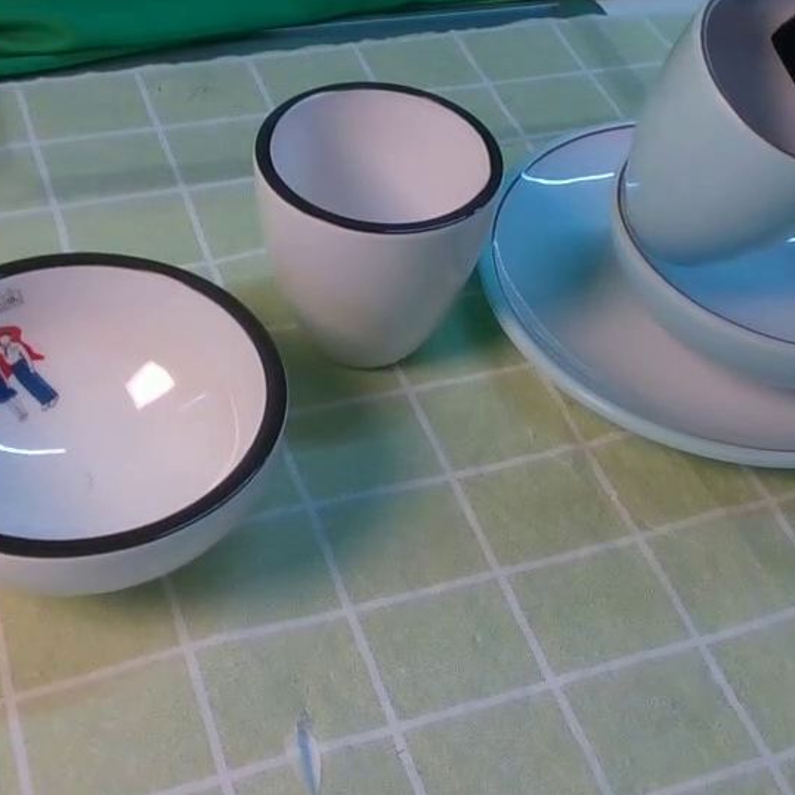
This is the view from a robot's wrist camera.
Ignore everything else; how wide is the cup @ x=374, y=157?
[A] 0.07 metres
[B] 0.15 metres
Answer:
A
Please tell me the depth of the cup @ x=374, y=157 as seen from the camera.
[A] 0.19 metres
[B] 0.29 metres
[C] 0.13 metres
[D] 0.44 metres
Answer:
D
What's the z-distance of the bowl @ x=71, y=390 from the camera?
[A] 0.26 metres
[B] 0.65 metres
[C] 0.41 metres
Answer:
C
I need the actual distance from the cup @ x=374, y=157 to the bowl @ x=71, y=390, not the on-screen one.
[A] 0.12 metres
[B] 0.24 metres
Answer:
A
